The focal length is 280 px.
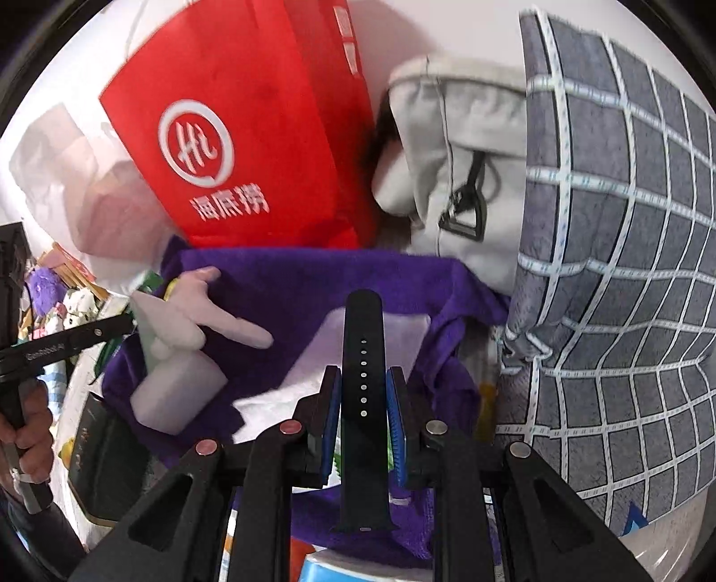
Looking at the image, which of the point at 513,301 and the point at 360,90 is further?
the point at 360,90

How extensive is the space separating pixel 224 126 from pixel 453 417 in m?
0.243

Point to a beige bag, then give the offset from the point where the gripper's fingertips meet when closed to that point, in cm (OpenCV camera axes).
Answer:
(447,178), offset (5.7, -12.3, 4.1)

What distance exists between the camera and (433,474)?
0.210ft

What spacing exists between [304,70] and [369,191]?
12.6 centimetres

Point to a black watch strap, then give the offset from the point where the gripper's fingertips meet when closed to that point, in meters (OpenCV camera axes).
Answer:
(361, 358), offset (-0.002, -0.011, 0.002)

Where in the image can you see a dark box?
(103, 447)

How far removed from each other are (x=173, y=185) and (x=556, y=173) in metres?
0.300

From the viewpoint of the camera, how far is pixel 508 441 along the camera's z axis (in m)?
0.125

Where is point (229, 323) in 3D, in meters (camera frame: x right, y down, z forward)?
(-0.100, 0.014, 0.188)

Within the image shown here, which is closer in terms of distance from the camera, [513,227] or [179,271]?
[513,227]

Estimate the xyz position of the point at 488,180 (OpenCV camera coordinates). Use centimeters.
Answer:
(8.0, -7.9, 15.1)

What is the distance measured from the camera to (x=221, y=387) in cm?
20.5

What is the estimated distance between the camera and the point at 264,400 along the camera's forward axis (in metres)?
0.148

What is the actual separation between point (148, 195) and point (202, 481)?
377 mm

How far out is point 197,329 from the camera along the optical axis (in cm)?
16.8

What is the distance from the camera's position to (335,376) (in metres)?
0.111

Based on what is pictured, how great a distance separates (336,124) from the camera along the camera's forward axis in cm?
16.2

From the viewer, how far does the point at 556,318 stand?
0.124m

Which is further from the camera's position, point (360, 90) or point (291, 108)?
point (360, 90)

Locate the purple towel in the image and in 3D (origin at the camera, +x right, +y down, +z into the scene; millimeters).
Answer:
(313,286), at (-45, -16, 240)

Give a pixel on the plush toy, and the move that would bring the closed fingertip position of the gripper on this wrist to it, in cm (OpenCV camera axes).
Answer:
(201, 323), offset (-11.9, -2.3, 4.7)

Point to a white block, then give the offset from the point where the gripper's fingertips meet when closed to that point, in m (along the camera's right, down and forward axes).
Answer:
[178, 394], offset (-0.144, 0.033, 0.041)
